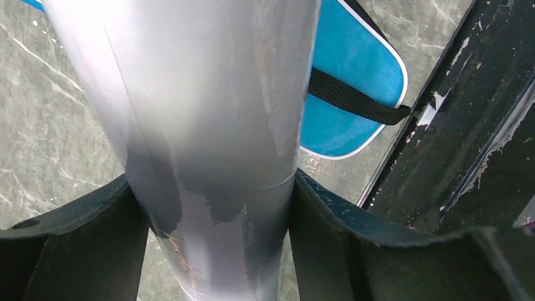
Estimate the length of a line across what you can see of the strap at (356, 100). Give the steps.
True size ~ 1.7 cm
Edges: (352, 112), (360, 91)
Apparent size = sqrt((360 - 352)**2 + (112 - 91)**2) = 22 px
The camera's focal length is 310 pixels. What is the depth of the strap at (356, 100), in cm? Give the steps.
Depth = focal length * true size / apparent size = 310 * 1.7 / 22 = 24.0 cm
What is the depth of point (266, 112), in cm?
7.5
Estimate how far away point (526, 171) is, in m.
0.253
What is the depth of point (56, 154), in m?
0.286
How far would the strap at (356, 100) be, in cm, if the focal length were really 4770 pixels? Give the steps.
Depth = focal length * true size / apparent size = 4770 * 1.7 / 22 = 368.6 cm
